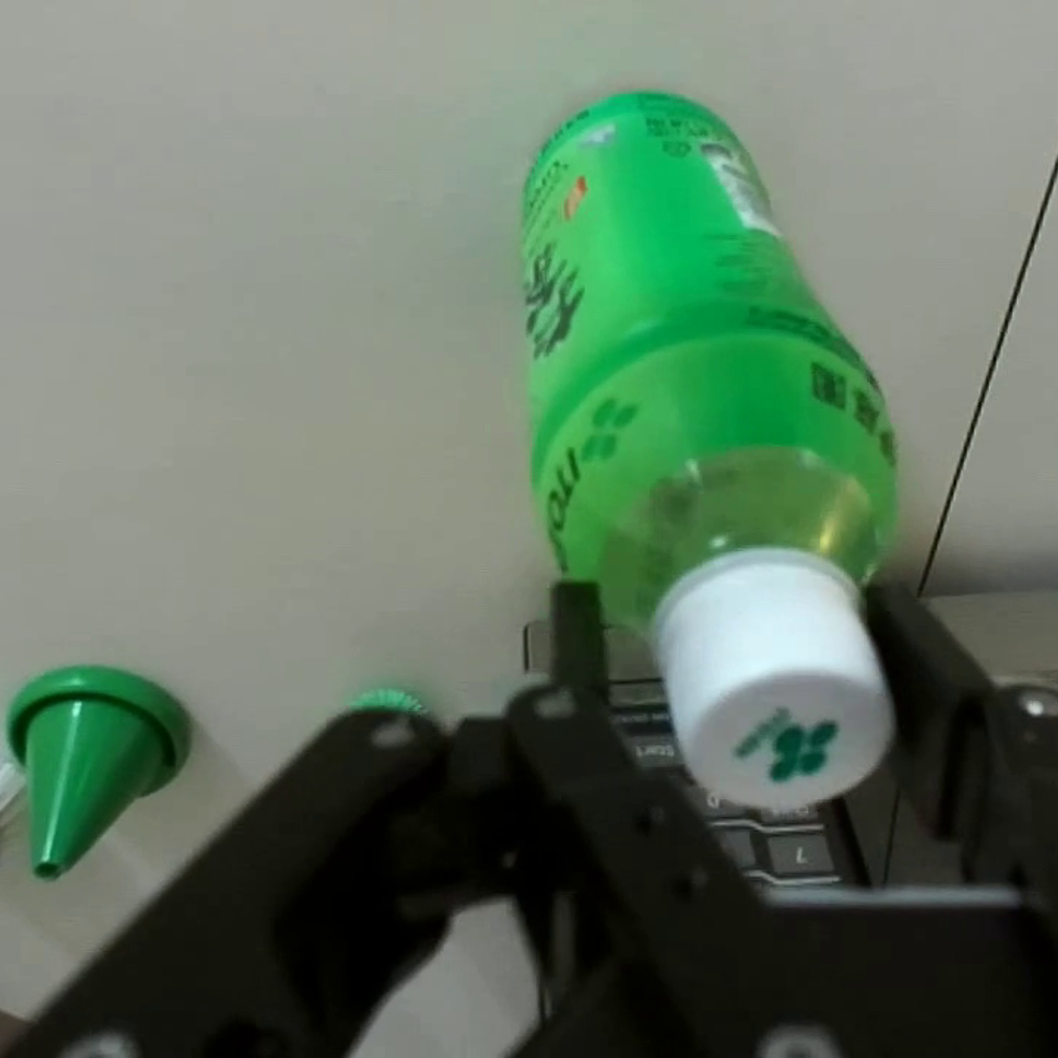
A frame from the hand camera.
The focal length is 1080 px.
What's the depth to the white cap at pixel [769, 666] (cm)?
around 14.2 cm

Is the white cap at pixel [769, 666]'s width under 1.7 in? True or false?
true

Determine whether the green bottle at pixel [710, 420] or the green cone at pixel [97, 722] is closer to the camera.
the green bottle

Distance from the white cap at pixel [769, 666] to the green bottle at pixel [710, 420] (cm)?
around 4.4 cm

